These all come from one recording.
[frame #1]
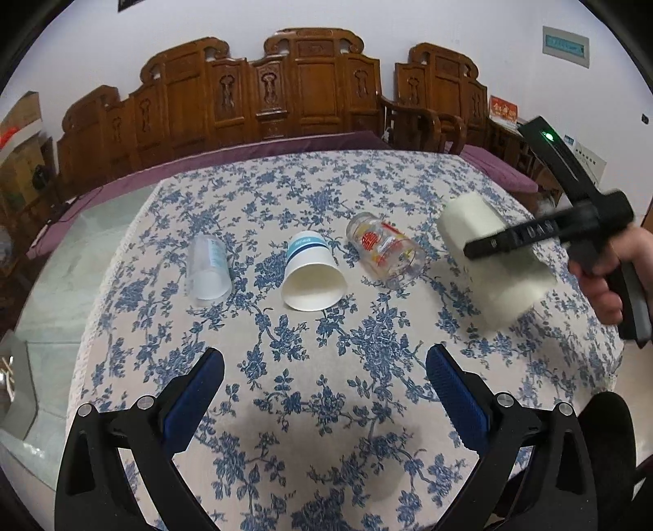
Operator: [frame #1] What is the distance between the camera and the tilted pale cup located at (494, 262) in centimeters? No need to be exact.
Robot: The camera sees the tilted pale cup located at (494, 262) at a depth of 19 cm.
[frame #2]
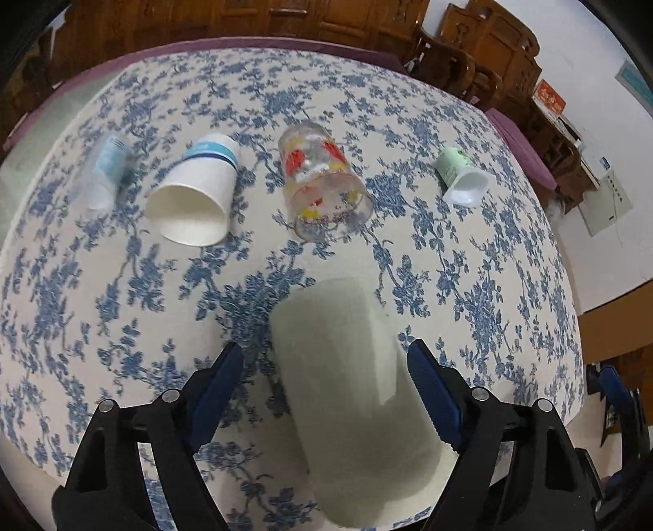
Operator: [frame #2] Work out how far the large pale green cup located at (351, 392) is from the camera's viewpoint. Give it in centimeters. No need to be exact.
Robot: The estimated depth of the large pale green cup located at (351, 392) from the camera is 16 cm.
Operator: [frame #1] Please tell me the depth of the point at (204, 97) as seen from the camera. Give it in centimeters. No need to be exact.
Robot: The point at (204, 97) appears at a camera distance of 94 cm.
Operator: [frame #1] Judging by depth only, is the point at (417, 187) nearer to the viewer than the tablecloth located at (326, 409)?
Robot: No.
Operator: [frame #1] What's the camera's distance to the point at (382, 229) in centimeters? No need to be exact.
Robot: From where the picture was taken, the point at (382, 229) is about 31 cm away.
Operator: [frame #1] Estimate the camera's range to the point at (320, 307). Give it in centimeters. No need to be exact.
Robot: The camera depth at the point at (320, 307) is 29 cm.
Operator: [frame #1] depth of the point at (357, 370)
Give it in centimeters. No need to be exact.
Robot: The point at (357, 370) lies at roughly 24 cm from the camera.
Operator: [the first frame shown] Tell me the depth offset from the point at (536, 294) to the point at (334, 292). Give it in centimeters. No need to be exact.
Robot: Measured from the camera, the point at (334, 292) sits behind the point at (536, 294) by 12 cm.
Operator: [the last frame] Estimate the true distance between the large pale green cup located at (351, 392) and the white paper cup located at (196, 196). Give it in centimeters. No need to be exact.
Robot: A straight line from the large pale green cup located at (351, 392) to the white paper cup located at (196, 196) would be 18 cm long.
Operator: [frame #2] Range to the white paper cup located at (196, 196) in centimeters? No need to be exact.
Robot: The range from the camera to the white paper cup located at (196, 196) is 15 cm.
